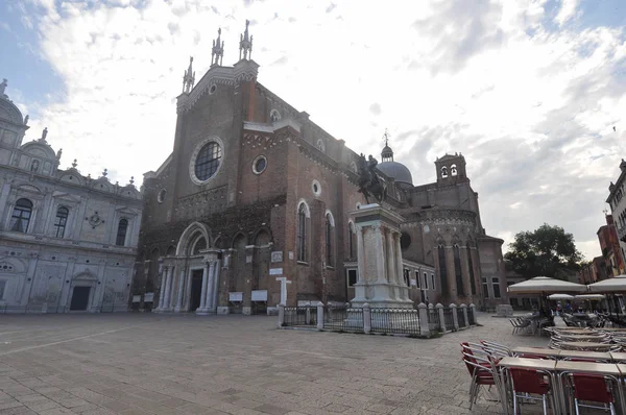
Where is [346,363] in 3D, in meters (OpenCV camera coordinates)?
(0.69, 3.16, 6.69)

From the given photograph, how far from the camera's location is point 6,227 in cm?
2456

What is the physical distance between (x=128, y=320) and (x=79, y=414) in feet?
53.6

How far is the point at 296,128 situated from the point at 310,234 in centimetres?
751

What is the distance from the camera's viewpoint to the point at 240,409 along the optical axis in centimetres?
397

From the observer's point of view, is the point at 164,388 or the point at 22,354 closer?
the point at 164,388

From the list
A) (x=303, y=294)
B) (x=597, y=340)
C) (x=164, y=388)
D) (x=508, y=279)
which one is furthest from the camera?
(x=508, y=279)

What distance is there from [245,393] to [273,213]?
17.3 m

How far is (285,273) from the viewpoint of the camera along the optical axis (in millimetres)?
19953

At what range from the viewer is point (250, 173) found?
24.3 metres

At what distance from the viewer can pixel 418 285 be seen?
29.4 m

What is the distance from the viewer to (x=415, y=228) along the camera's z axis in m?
34.6

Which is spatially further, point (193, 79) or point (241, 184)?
point (193, 79)

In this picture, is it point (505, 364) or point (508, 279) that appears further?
point (508, 279)

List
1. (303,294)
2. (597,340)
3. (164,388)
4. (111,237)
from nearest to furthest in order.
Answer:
(164,388), (597,340), (303,294), (111,237)

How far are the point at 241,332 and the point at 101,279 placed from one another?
2300 centimetres

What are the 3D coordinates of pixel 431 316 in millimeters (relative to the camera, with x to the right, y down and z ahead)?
(4536, 4176, 12664)

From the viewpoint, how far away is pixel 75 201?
1120 inches

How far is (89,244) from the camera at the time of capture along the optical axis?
28.6 meters

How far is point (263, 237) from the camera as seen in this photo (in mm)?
22125

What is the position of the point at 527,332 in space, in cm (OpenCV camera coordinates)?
(849, 494, 1309)

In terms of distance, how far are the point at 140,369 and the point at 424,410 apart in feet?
16.5

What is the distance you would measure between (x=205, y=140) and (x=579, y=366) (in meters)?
28.8
